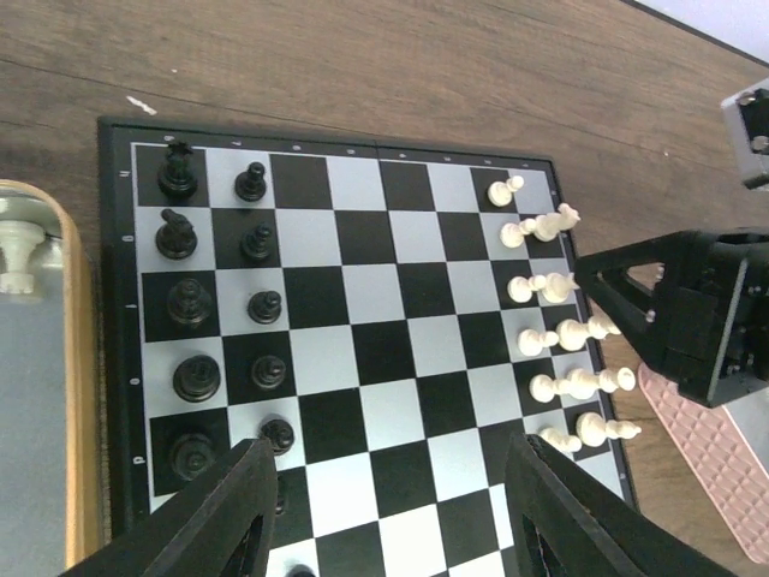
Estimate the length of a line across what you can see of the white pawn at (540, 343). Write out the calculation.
Real size ~ 2.2 cm
Edges: (518, 343), (556, 343)
Size in the image = 556 - 518 = 38 px
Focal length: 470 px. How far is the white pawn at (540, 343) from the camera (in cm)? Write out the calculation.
Distance from the camera = focal length * real size / size in the image = 470 * 2.2 / 38 = 27.2 cm
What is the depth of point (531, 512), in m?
0.085
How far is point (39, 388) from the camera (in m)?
0.193
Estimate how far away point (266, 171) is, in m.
0.245
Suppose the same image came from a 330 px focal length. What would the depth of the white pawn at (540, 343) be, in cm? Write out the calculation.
Distance from the camera = focal length * real size / size in the image = 330 * 2.2 / 38 = 19.1 cm
